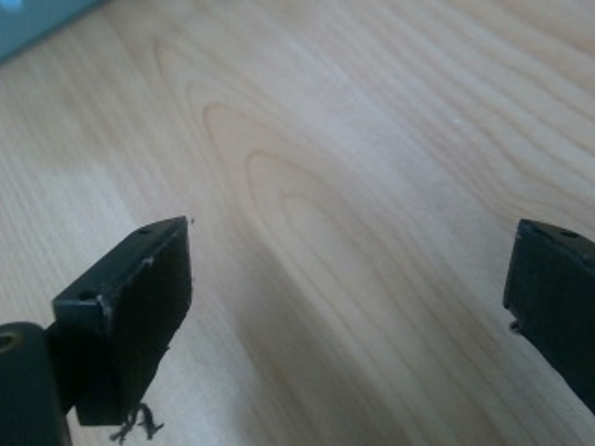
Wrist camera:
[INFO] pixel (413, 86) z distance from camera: 14.6 cm
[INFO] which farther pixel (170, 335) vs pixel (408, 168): Pixel (408, 168)
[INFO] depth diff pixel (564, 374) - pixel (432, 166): -5.7 cm
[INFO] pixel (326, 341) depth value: 11.7 cm
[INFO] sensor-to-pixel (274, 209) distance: 13.6 cm
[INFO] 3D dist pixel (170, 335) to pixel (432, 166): 9.5 cm
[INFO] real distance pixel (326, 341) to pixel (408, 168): 6.2 cm
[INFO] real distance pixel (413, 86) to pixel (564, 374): 10.6 cm
